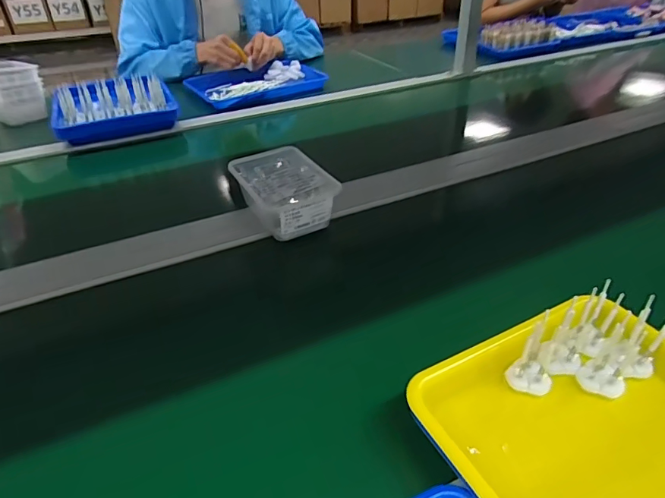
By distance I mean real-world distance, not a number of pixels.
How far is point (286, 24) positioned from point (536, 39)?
32.40 inches

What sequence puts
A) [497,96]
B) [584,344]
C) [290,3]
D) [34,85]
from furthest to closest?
1. [497,96]
2. [290,3]
3. [34,85]
4. [584,344]

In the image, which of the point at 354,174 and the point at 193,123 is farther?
the point at 354,174

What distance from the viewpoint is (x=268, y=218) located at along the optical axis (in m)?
0.63

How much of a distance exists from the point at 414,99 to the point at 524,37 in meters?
0.42

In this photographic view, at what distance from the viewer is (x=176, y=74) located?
1.29 meters

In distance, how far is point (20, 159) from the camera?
949 millimetres

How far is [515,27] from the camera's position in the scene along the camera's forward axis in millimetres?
1476

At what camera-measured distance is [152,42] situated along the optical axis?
4.399ft

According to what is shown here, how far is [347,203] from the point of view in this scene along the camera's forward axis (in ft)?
4.17

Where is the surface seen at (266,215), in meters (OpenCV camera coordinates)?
(-0.091, -0.046, 0.628)

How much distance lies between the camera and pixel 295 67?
1.31 m

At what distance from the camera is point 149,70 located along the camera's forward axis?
129.6cm

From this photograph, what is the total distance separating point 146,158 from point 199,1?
58.1cm

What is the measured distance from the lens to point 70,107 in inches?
37.14

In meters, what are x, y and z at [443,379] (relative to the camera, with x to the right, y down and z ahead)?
(0.095, 0.112, 0.389)

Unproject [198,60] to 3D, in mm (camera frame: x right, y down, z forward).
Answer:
(-378, -532, 1280)

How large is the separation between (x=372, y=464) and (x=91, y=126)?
0.85 metres

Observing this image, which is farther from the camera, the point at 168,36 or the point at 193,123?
the point at 168,36

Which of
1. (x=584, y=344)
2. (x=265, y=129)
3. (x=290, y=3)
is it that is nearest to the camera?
(x=584, y=344)

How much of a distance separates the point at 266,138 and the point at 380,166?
1.417ft

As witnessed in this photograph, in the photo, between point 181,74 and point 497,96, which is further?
point 497,96

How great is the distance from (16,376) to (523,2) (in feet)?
7.71
